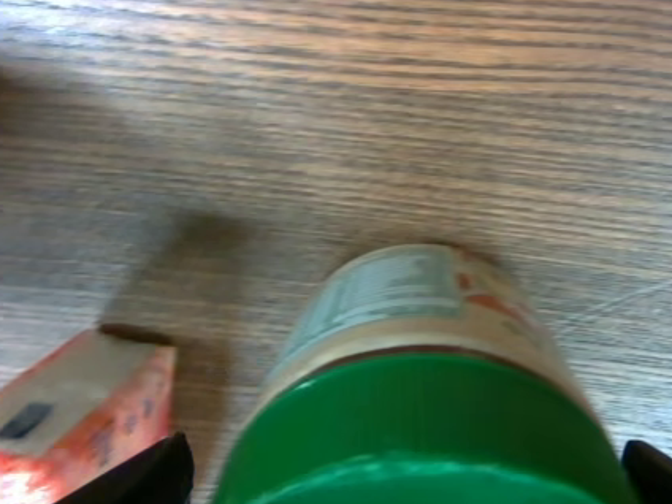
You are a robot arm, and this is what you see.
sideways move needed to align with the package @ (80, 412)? Left: 2.7 in
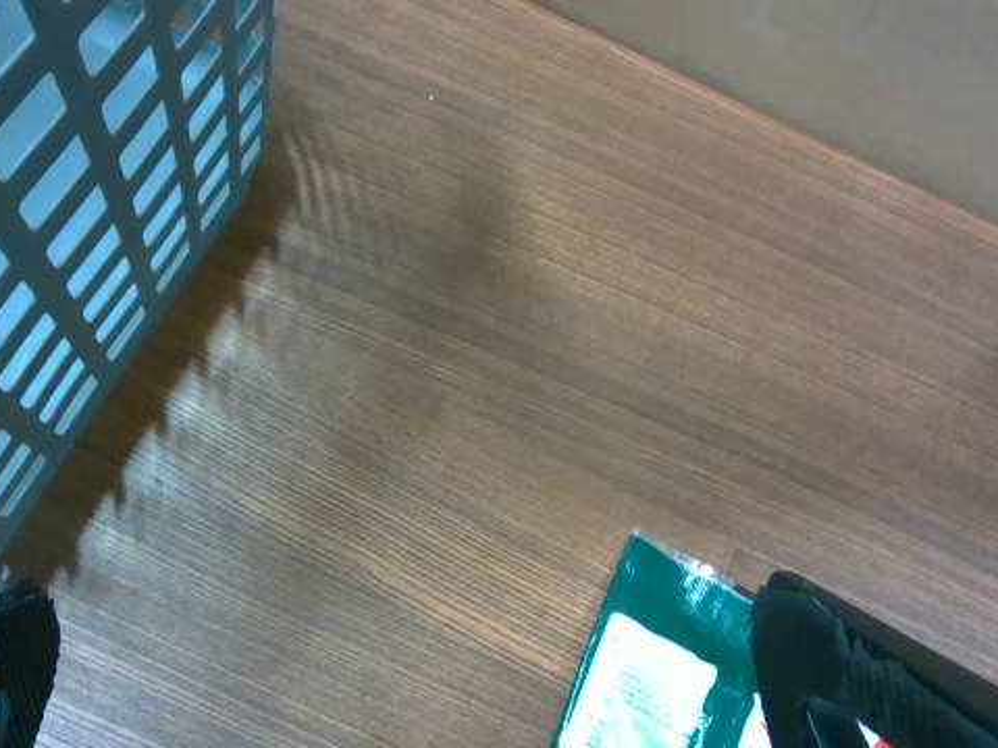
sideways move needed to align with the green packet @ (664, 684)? Right: 4.5 in
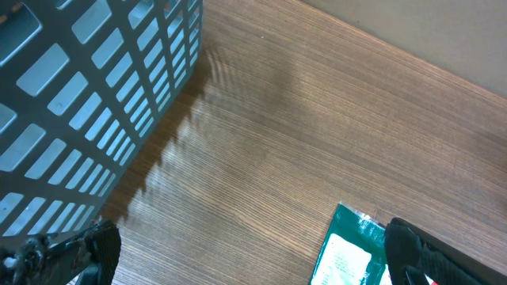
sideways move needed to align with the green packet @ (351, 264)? Right: 4.5 in
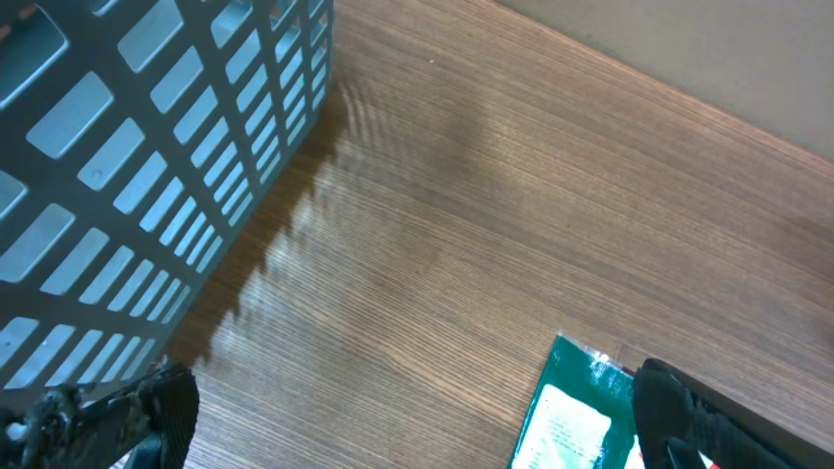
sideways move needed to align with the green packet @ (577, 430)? Right: 4.5 in
